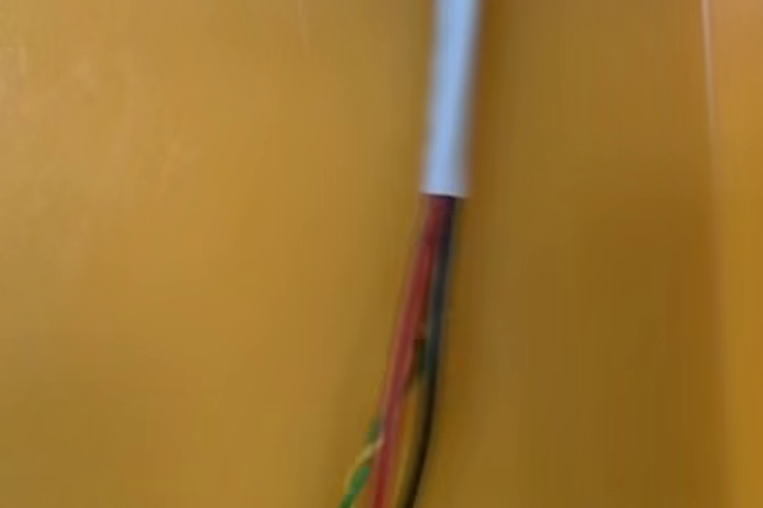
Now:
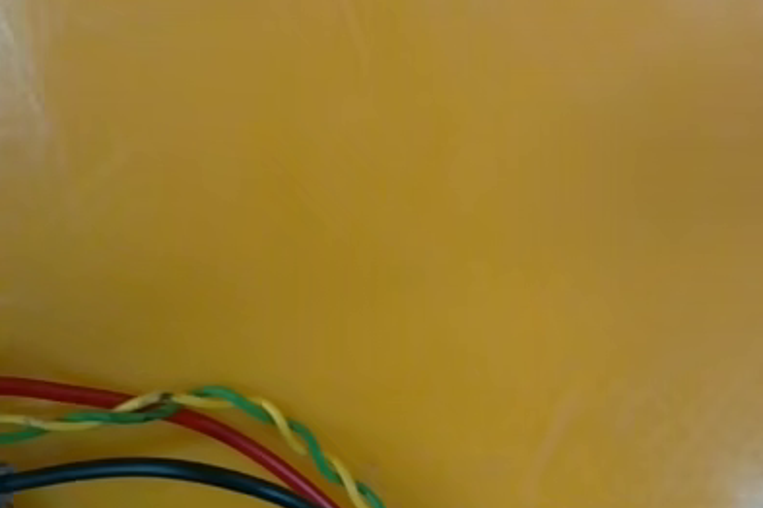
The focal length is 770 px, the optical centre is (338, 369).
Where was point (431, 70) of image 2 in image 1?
out of view
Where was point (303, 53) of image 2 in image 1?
out of view
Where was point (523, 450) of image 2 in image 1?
out of view
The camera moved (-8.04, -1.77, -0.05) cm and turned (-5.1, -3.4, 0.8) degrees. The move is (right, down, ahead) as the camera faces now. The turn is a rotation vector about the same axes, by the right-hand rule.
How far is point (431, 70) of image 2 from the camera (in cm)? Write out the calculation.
In image 1: out of view, so can't triangulate
Estimated depth: about 7.3 cm
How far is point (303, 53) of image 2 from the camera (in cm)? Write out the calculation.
In image 1: out of view, so can't triangulate
Estimated depth: about 7.2 cm
